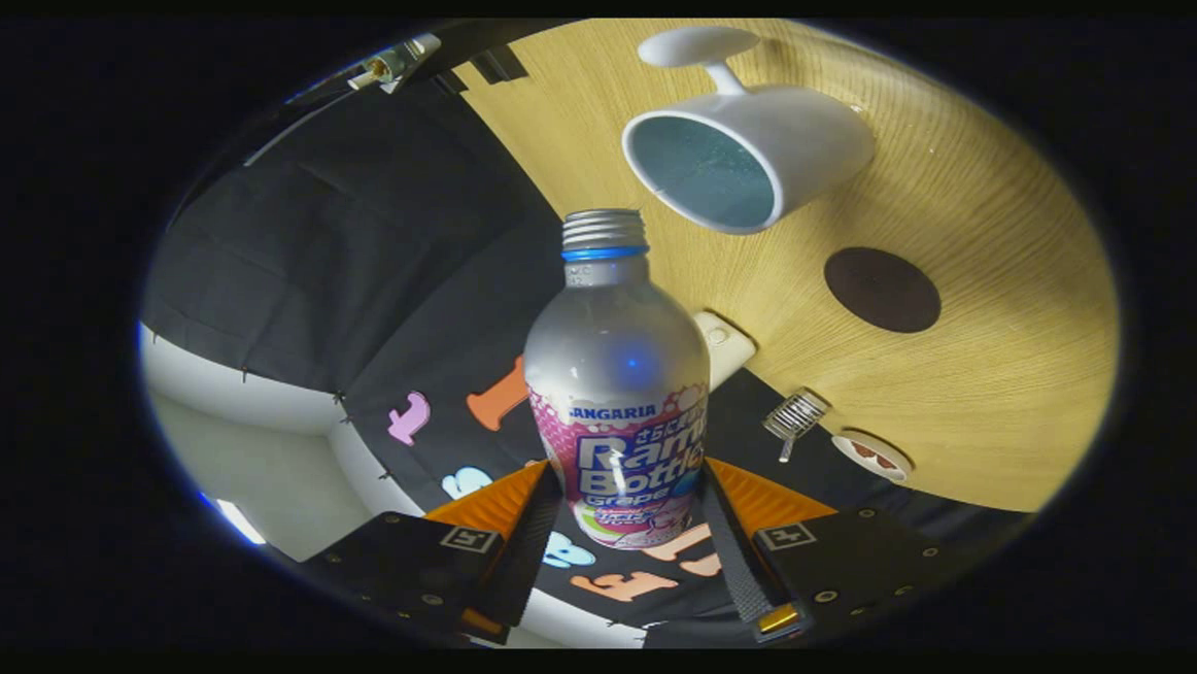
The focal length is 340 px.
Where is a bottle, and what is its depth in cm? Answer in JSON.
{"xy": [616, 358], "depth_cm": 8.9}
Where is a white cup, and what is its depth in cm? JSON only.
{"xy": [786, 141], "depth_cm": 7.0}
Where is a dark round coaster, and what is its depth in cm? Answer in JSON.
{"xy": [882, 289], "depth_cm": 14.6}
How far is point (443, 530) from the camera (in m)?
0.070
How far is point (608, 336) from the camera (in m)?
0.090
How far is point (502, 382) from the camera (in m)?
0.660
